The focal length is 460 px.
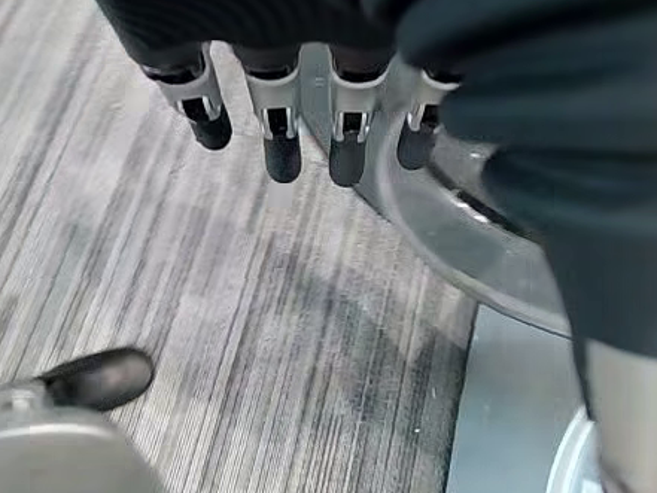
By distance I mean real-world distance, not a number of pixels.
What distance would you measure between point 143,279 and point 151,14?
0.50 m

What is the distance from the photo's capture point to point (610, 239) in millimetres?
56

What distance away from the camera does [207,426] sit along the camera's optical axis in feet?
1.72

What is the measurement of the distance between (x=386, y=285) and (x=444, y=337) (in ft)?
0.34

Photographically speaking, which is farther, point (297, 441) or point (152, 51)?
point (297, 441)

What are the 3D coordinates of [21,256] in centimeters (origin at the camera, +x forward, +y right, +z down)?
(51.3, -33.8, 1.1)

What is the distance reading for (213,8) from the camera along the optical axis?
0.08m

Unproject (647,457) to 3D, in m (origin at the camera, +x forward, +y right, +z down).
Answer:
(0.071, 0.048, 0.032)

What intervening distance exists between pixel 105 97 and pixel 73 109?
0.04 meters

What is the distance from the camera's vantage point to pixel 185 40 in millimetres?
90

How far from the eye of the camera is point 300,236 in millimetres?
580

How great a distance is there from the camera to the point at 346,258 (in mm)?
591

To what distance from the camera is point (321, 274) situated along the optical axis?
1.902 ft

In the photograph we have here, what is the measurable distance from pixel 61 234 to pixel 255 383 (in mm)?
277

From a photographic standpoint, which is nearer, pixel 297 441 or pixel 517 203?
pixel 517 203

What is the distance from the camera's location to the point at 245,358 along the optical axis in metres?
0.54

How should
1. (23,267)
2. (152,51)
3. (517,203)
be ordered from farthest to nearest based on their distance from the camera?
(23,267) > (152,51) > (517,203)

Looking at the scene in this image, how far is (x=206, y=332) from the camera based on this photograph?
0.54 m

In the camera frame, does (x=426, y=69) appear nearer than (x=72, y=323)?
Yes

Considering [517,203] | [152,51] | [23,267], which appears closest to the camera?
[517,203]

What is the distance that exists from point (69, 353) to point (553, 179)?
55.7 cm

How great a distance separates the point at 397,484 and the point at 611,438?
0.56 metres

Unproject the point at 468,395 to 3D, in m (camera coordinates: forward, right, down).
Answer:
(0.577, 0.172, 0.183)
